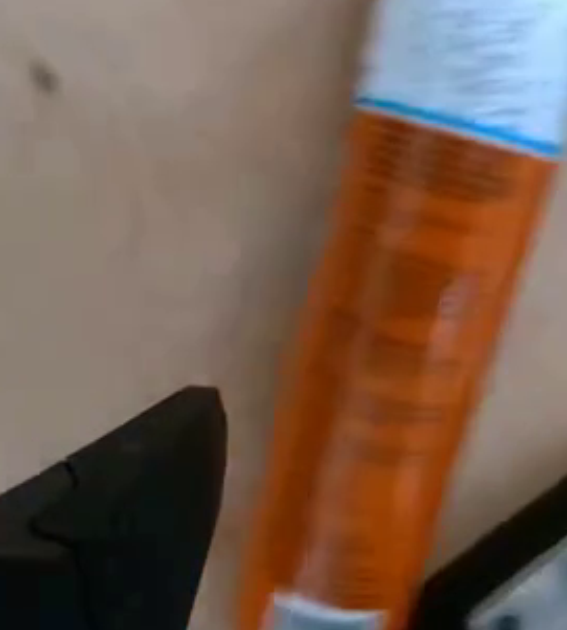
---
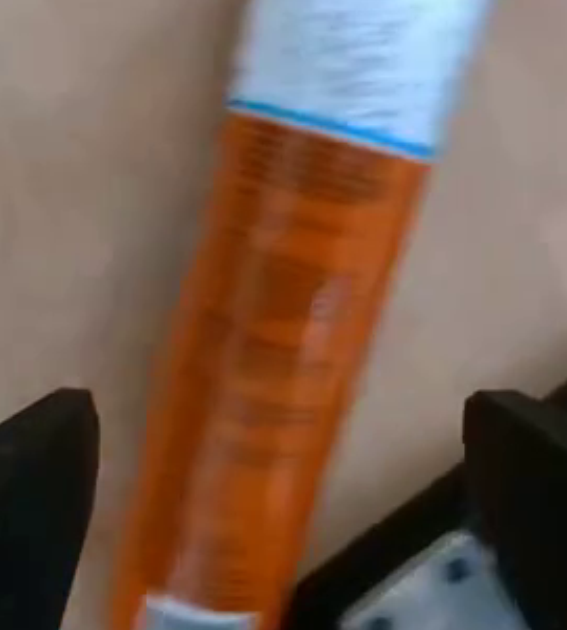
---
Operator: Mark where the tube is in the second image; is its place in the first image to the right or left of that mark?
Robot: right
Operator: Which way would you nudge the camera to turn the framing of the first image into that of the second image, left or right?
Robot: right
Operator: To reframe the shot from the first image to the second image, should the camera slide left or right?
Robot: right
